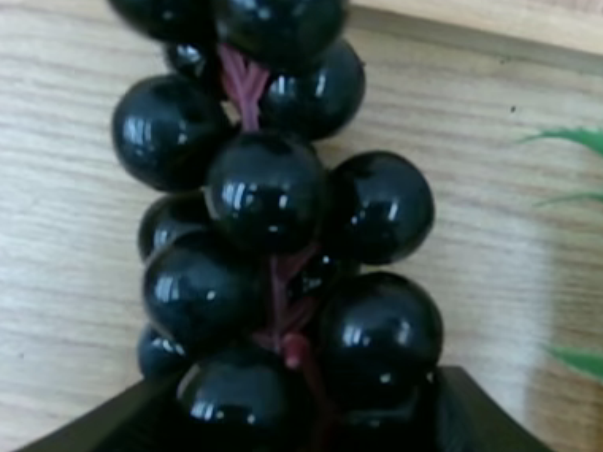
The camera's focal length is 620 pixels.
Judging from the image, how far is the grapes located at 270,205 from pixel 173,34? 3.8cm.
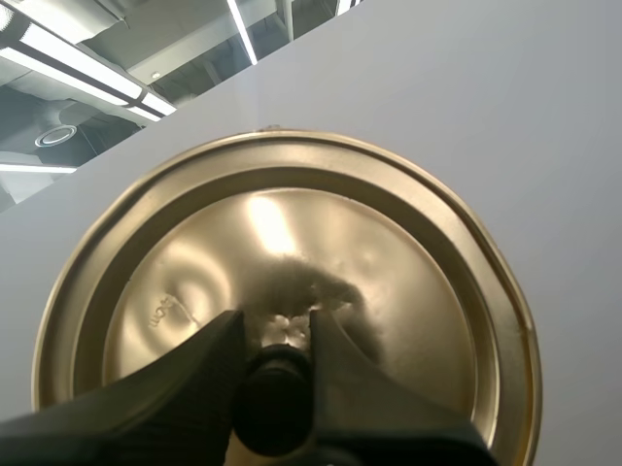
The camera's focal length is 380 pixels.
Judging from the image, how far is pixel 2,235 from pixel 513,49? 52.0cm.
